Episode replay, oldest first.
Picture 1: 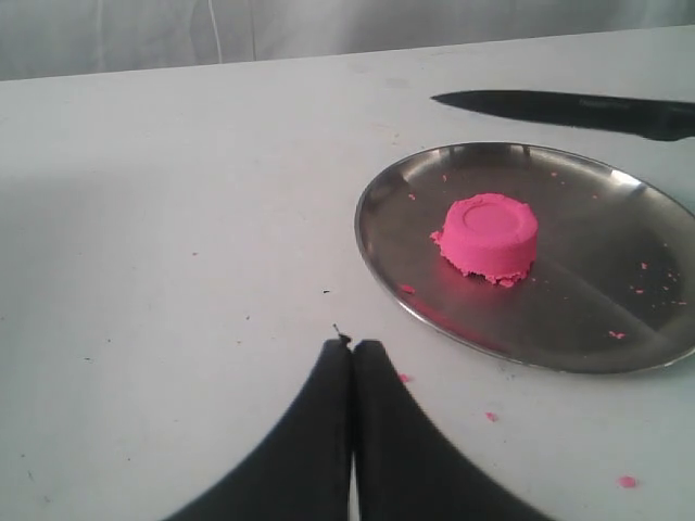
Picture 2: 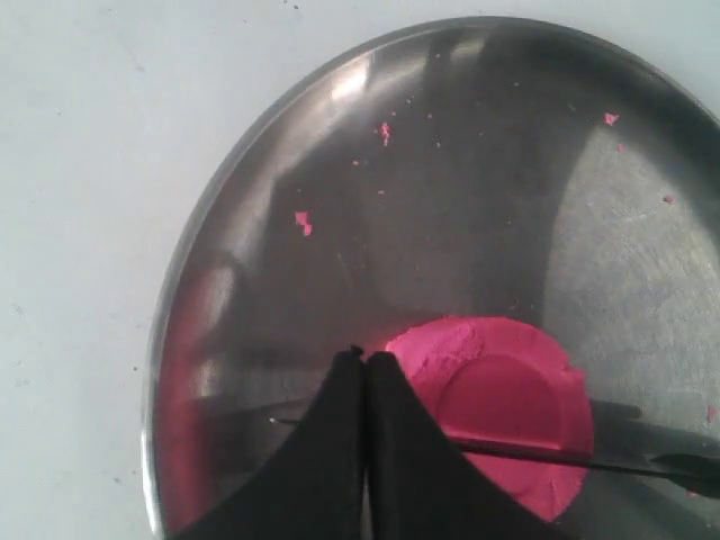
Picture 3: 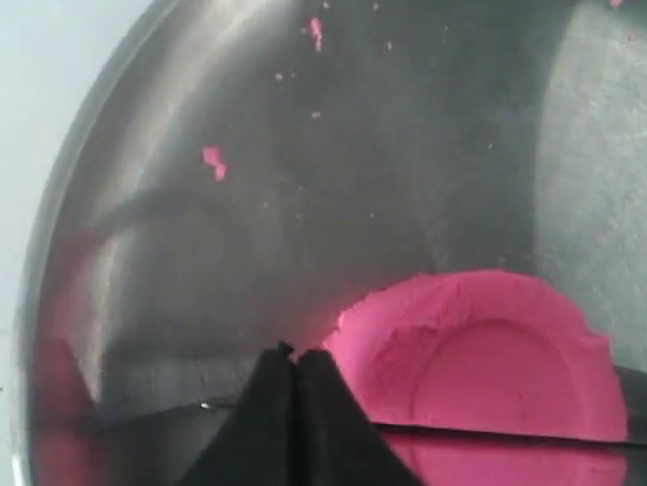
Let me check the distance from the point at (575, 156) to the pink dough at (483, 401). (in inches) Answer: They're about 3.5 in apart.
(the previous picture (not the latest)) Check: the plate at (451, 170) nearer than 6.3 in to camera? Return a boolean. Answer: false
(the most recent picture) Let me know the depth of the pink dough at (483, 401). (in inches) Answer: That's 5.8 in.
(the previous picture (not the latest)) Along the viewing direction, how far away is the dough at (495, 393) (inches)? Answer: About 6.5 in from the camera.
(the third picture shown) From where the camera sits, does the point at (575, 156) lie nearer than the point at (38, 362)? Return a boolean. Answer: false
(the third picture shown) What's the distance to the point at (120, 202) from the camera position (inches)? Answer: It's 5.9 in away.
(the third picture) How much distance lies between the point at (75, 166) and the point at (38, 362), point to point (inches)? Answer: Best guess: 1.7 in.
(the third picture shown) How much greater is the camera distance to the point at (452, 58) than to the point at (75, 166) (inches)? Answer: Close to 1.9 in.
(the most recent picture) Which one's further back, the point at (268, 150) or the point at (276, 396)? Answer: That would be the point at (268, 150).
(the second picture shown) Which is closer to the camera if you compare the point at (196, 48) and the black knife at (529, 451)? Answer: The black knife at (529, 451) is closest.
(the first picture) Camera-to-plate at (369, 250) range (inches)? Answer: It's about 15.0 in away.
